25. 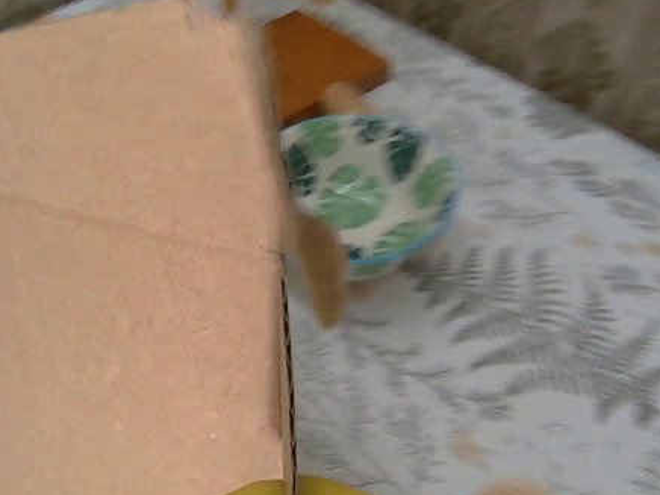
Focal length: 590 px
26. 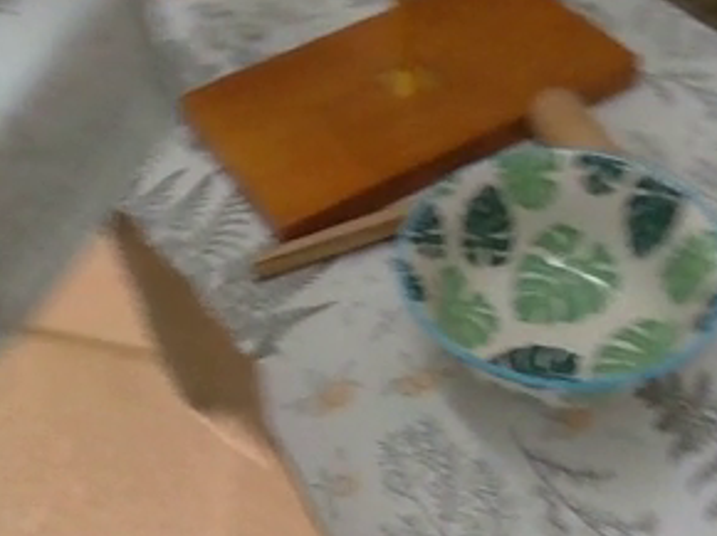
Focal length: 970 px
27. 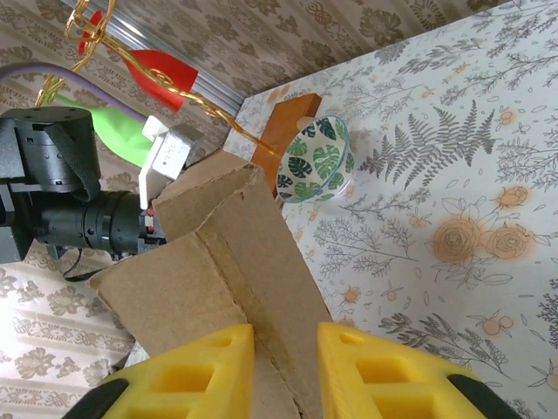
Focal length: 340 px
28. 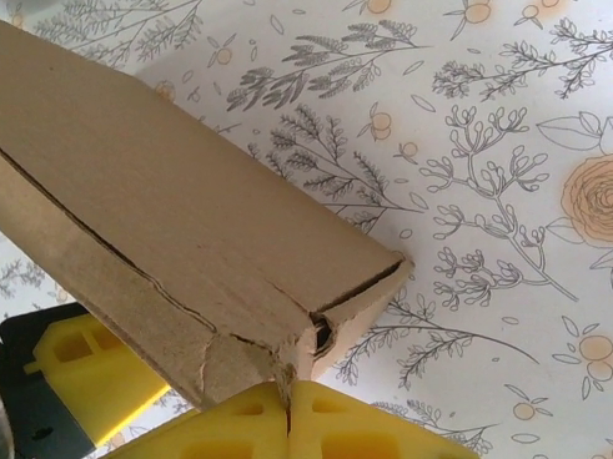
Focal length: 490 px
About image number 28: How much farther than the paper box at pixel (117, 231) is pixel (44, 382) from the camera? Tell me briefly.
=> Roughly 0.023 meters.
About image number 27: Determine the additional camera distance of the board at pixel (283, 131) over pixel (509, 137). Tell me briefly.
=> by 0.288 meters
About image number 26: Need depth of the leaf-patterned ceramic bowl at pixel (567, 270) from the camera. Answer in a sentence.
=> It's about 0.411 meters away.
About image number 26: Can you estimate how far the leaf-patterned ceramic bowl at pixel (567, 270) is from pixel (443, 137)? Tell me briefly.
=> Estimated: 0.100 meters.
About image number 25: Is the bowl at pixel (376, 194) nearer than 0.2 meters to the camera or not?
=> no
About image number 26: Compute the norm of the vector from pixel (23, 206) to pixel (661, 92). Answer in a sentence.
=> That's roughly 0.467 meters.
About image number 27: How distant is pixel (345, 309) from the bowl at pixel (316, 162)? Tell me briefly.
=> Roughly 0.209 meters.
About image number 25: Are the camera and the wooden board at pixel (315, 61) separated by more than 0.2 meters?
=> yes
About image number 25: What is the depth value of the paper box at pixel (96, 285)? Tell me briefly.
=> 0.129 meters.
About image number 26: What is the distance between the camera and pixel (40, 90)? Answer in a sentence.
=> I'd estimate 0.085 meters.
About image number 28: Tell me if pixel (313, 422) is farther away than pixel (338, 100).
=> no
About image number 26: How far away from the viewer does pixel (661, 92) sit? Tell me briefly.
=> 0.507 meters from the camera.
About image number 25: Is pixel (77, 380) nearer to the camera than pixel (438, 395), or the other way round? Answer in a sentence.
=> I'd say pixel (77, 380).
